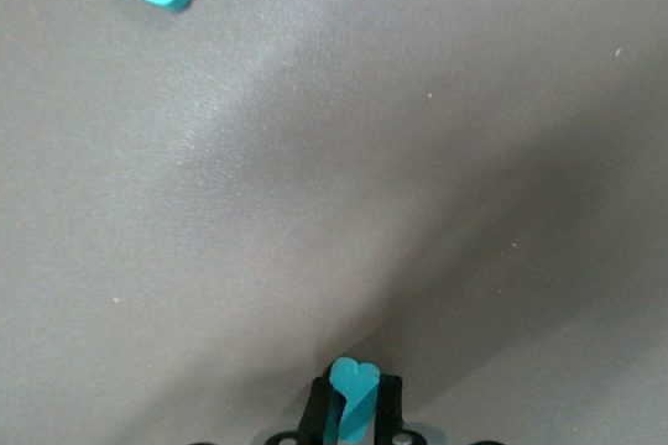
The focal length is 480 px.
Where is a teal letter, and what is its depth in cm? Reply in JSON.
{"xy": [354, 402], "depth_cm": 15.2}
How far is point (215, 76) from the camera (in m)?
0.136
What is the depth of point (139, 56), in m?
0.133
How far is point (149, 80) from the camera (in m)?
0.135
